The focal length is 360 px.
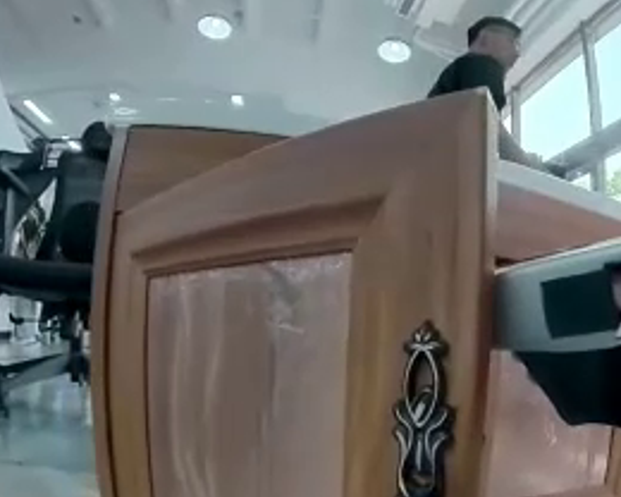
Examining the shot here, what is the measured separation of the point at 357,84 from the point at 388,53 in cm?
151.7

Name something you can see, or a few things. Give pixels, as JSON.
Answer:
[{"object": "handle", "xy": [409, 431]}]

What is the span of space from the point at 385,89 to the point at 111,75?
578.2 centimetres

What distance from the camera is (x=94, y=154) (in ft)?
5.582

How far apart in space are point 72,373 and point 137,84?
27.018ft

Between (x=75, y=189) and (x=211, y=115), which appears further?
(x=75, y=189)

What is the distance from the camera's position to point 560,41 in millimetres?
4630

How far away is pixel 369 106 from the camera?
7753 millimetres

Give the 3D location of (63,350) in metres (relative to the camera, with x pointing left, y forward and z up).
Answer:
(0.926, 1.236, -0.313)

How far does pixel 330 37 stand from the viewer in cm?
745.3

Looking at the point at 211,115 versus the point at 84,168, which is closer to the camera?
the point at 211,115

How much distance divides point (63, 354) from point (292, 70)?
25.264ft

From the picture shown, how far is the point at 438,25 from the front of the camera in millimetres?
6072

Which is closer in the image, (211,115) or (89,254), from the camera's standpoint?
(211,115)

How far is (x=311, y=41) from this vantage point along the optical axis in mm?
7600

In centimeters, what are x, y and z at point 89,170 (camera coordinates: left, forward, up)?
(100.0, 165.3, 38.9)

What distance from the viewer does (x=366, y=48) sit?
294.87 inches

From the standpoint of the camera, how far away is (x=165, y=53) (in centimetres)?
771.2
